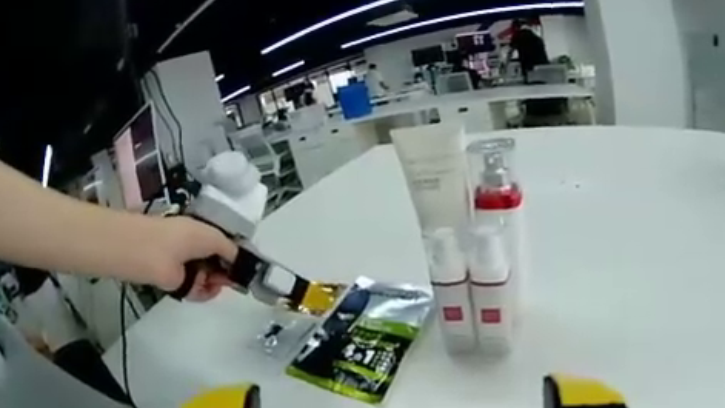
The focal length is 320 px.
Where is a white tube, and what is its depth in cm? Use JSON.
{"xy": [428, 150], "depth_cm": 24.7}
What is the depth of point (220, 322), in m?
0.399
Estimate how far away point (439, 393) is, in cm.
24.1
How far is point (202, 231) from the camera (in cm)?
24.3
